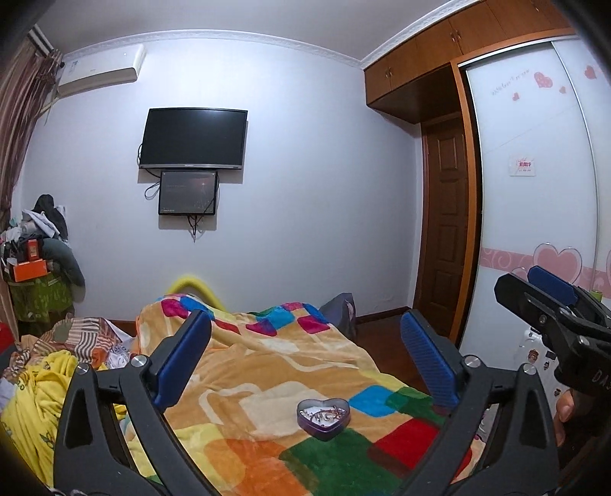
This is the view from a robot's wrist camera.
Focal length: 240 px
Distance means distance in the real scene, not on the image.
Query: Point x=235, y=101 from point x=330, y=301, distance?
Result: 1.70 m
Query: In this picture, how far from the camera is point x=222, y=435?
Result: 0.27 m
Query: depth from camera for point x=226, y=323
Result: 0.83 m
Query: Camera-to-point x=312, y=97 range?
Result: 1.66 m
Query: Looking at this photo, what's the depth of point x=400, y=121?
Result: 2.02 m
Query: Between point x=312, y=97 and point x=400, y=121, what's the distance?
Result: 0.98 m
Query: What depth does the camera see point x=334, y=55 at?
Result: 1.64 m
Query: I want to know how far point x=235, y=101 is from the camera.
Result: 1.44 m
